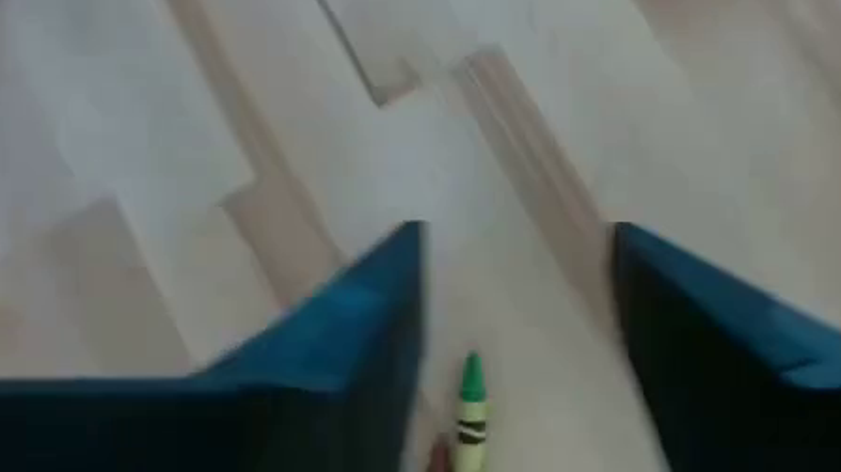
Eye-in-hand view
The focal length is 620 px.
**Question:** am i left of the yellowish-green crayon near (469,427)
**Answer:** No.

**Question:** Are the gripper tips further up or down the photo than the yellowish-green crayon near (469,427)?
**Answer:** Up.

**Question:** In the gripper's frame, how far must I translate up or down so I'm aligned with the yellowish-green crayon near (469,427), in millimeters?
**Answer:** Down 82 mm.

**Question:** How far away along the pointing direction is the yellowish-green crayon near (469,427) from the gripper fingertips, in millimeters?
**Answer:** 42 mm.

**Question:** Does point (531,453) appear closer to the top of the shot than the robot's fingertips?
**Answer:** No.

